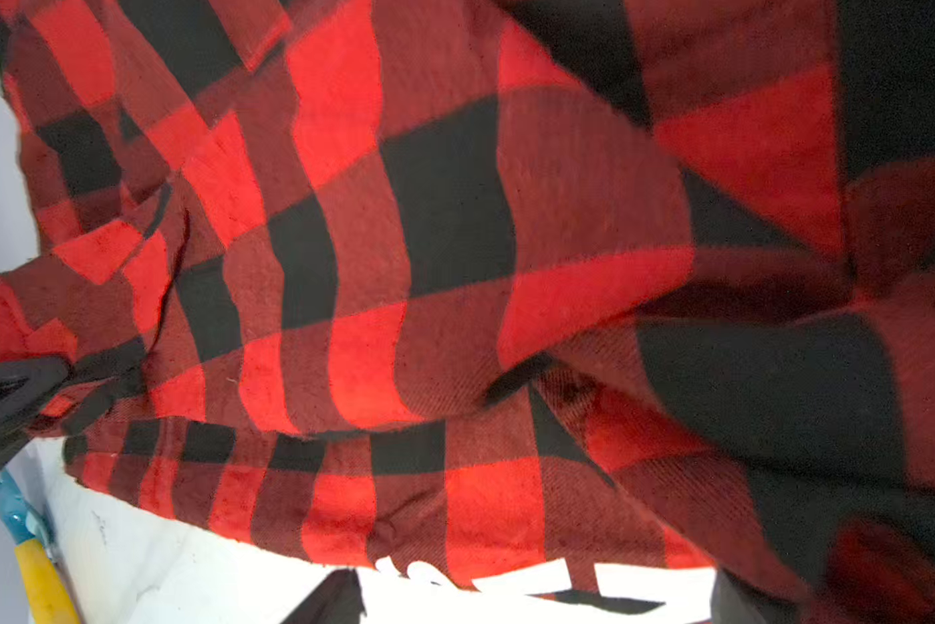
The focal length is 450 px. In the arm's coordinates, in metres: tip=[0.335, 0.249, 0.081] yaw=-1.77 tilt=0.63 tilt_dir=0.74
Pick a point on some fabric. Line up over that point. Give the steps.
Fabric: at (585, 253)
Going straight down, the gripper lands at: (597, 508)
Offset right in the image: about 0.007 m, after correcting for the viewing angle (in raw pixels, the point is left of the landing spot)
Offset up in the image: about 0.066 m
Image right, in the arm's axes = (cos(yaw), sin(yaw)) = (cos(-1.77), sin(-1.77)) = (-0.198, -0.980)
Image up, in the arm's axes = (-sin(yaw), cos(yaw)) = (0.980, -0.198)
Move = offset right * image right + offset up * image up = 0.007 * (-0.198, -0.980) + 0.066 * (0.980, -0.198) = (0.063, -0.020) m
New position = tip + move = (0.335, 0.249) + (0.063, -0.020) = (0.398, 0.229) m
Distance to move = sqrt(0.063^2 + (-0.020)^2) = 0.066 m
Lined up before moving (within 0.02 m)? 0.066 >= 0.02, so no
